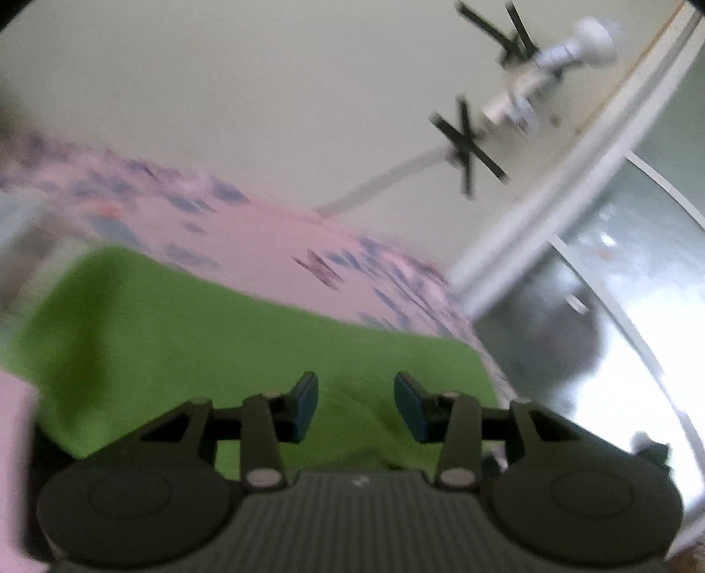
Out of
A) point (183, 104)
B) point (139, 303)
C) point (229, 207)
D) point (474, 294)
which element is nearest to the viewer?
point (139, 303)

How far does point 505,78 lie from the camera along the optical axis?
398 millimetres

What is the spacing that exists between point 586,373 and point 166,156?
30.56 inches

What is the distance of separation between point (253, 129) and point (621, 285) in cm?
68.9

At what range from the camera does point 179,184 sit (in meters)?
0.339

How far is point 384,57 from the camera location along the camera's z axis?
12.92 inches

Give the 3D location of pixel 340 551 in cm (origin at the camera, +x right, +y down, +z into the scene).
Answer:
(-0.3, 3.8, 3.9)

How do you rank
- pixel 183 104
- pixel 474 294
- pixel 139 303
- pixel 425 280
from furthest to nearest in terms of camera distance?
pixel 474 294 → pixel 425 280 → pixel 183 104 → pixel 139 303

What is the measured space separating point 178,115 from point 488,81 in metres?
0.443

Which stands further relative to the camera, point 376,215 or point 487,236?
point 487,236

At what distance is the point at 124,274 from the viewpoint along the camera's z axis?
160 mm

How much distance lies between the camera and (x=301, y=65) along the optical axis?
0.998ft

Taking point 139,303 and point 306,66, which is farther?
point 306,66

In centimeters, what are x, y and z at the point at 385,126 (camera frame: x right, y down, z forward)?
(3.6, -24.3, 41.1)

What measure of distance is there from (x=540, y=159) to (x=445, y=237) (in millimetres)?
284

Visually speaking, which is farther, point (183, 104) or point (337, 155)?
point (337, 155)

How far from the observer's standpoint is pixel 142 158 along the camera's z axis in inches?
11.95

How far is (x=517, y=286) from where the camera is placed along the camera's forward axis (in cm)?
65.8

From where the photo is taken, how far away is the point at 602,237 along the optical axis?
531 millimetres

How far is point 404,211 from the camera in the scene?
55.1cm

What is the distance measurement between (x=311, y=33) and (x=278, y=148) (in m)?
0.156

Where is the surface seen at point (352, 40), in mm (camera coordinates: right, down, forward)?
(-8, -309, 298)

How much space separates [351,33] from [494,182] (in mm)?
411
